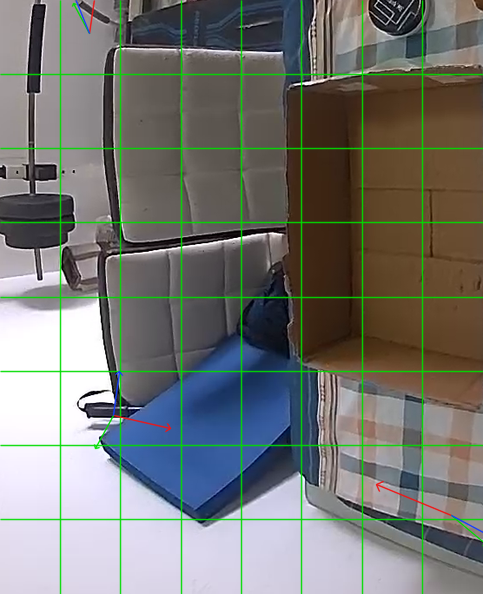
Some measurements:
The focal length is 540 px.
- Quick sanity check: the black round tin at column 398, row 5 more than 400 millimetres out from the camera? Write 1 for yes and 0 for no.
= 1
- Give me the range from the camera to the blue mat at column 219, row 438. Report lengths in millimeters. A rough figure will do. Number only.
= 1026
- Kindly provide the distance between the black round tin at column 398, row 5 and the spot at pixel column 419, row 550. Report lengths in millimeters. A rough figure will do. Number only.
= 794
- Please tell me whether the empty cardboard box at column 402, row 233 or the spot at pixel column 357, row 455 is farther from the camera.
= spot at pixel column 357, row 455
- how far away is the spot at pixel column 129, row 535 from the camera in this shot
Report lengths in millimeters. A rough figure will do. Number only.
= 852
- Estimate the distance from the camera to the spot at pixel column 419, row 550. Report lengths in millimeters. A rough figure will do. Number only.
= 762
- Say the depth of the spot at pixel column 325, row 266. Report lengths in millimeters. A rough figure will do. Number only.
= 663
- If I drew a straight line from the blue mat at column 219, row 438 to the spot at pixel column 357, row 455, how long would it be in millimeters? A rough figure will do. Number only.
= 338
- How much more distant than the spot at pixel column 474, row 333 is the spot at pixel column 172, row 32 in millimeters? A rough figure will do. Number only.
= 1220
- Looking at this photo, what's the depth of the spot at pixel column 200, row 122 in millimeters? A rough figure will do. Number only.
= 1030
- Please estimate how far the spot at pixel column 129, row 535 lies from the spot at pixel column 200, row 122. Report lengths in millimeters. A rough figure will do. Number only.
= 794
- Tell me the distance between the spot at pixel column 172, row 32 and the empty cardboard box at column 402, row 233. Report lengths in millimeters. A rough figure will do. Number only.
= 1540
